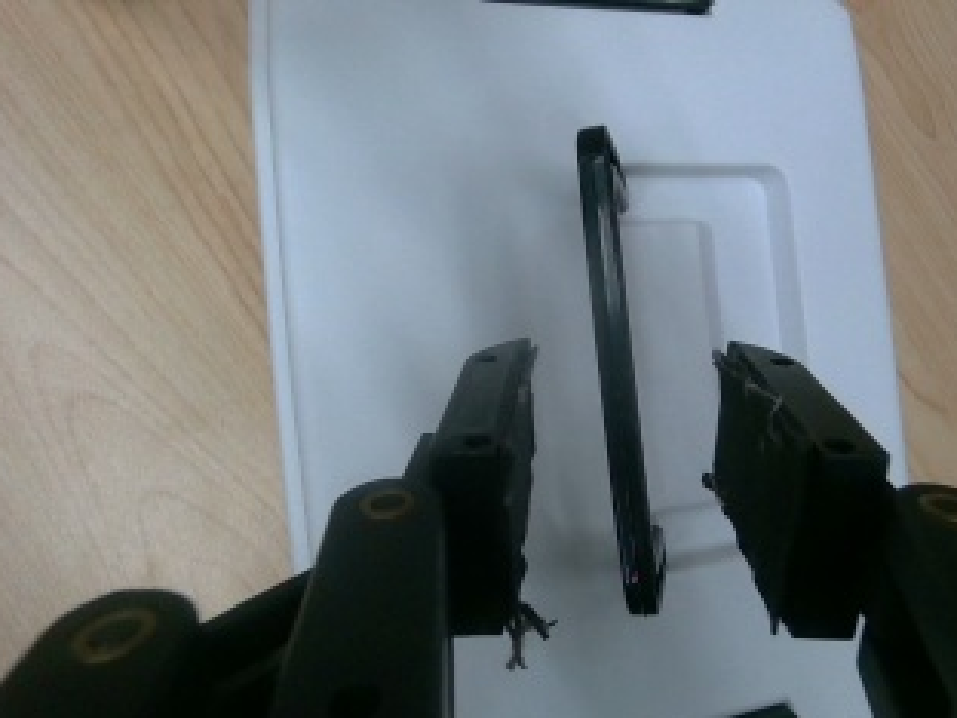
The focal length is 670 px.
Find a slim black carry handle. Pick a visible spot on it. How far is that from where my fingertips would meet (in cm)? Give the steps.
Where the fingertips would meet: pixel (613, 406), depth ≈ 11.2 cm
Slim black carry handle: pixel (602, 204), depth ≈ 14.2 cm
Forward = object depth - fingertip depth = 14.2 - 11.2 = 3.0 cm
Right of the fingertips ≈ 0.0 cm
Down from the fingertips ≈ -4.1 cm
Distance = sqrt(forward^2 + right^2 + down^2) = sqrt(3.0^2 + 0.0^2 + (-4.1)^2) = 5.1 cm
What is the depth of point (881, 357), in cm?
21.2
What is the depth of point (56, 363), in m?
0.17
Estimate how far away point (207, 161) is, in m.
0.18
